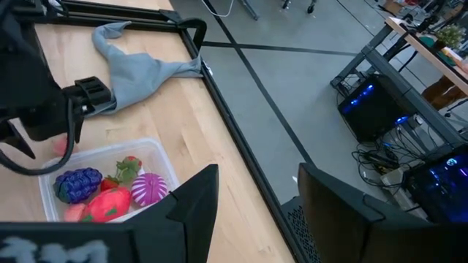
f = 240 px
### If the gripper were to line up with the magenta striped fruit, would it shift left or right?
left

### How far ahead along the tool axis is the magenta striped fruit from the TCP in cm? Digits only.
22.3

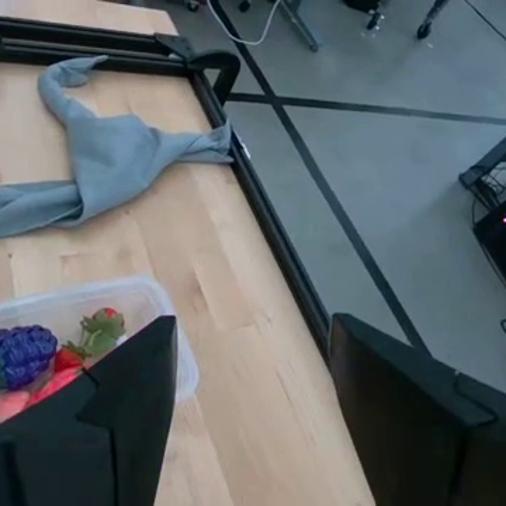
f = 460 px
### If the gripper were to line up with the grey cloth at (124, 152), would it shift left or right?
left

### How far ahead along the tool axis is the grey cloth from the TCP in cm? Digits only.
42.6

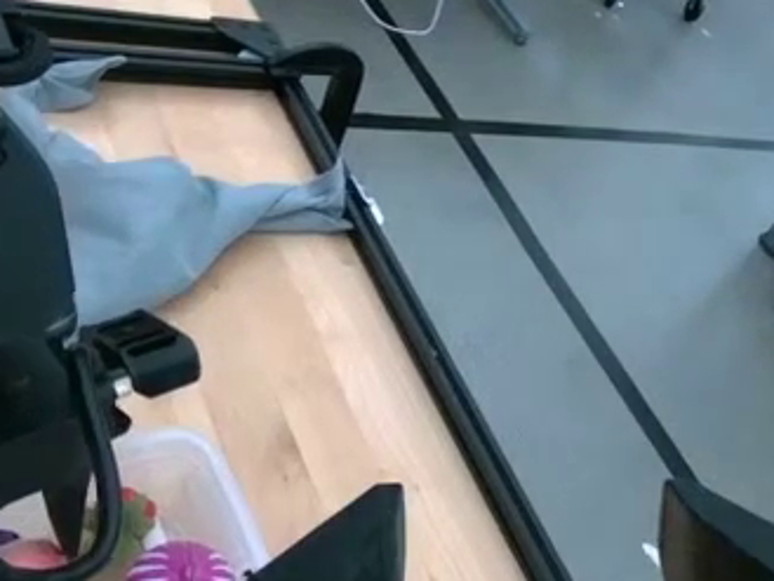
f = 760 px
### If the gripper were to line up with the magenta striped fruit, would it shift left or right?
left

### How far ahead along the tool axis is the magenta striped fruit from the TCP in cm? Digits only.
22.0

